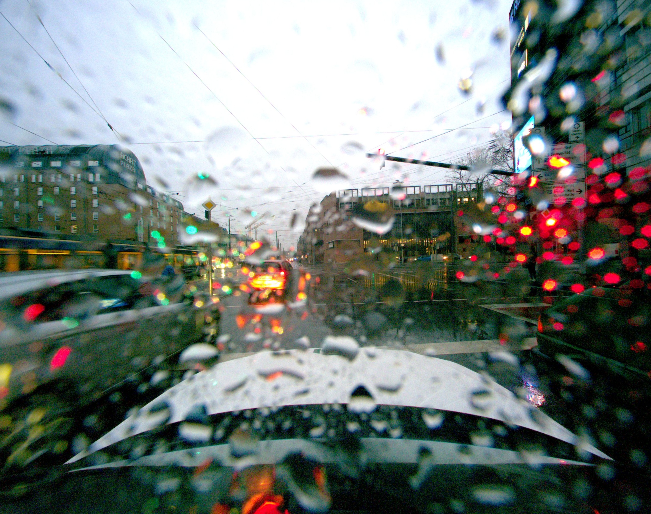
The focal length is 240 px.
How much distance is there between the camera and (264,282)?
31.1 feet

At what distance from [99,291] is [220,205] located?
886 cm

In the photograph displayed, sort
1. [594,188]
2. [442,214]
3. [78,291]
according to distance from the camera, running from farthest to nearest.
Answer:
1. [442,214]
2. [594,188]
3. [78,291]

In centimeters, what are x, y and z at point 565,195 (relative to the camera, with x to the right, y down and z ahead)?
(1144, -289, 1181)

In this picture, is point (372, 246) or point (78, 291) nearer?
point (78, 291)

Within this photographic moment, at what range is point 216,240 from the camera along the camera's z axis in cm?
1078

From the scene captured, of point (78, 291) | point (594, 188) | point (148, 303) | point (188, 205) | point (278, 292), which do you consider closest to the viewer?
point (78, 291)

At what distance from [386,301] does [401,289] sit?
3515 cm

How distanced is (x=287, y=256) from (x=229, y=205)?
12.6ft

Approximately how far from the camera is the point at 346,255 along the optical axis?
219 feet

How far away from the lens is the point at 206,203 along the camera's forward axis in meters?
10.5

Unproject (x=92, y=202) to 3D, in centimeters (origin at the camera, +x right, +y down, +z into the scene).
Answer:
(-5161, -1143, 5297)

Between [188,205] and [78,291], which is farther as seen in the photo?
[188,205]

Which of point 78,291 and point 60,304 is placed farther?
point 78,291

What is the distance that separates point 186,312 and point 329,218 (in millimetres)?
70415

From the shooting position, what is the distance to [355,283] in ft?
46.6

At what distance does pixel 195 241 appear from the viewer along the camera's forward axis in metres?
10.6

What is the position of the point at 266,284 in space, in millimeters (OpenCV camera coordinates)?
(-2478, 1120, 9486)

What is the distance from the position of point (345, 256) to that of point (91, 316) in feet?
213

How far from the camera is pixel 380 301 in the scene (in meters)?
8.23

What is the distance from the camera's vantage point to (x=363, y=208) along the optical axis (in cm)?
6658

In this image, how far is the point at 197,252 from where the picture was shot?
10448 millimetres

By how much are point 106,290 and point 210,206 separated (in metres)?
8.93
